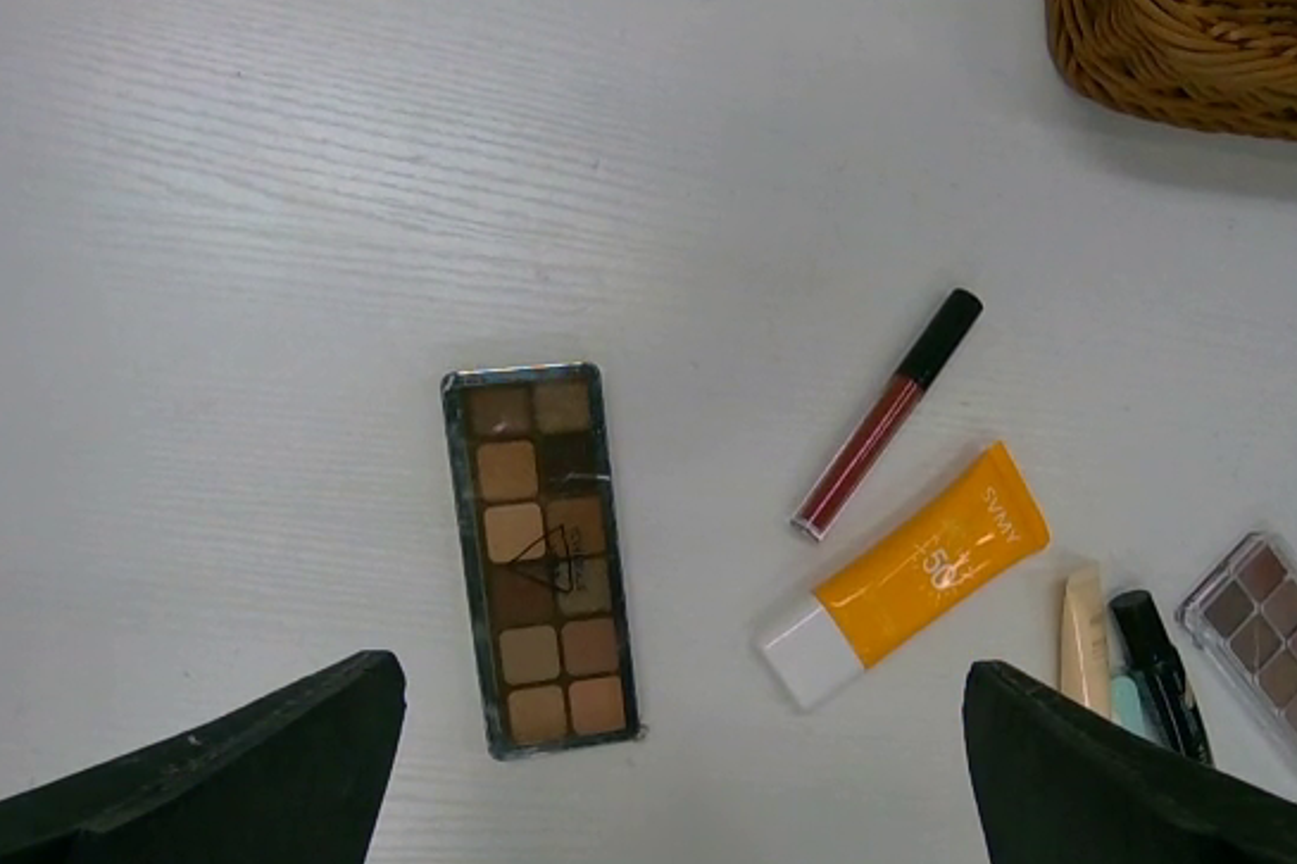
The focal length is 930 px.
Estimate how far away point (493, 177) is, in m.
0.303
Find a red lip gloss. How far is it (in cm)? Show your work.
Pixel: (962, 310)
Endpoints: (803, 533), (971, 296)
Apparent size = √((971 - 803)² + (533 - 296)²) = 291 px
True size ≈ 10.3 cm
Depth = focal length · true size / apparent size = 930 · 10.3 / 291 = 32.9 cm
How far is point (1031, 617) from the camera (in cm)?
35.8
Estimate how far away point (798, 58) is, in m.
0.319
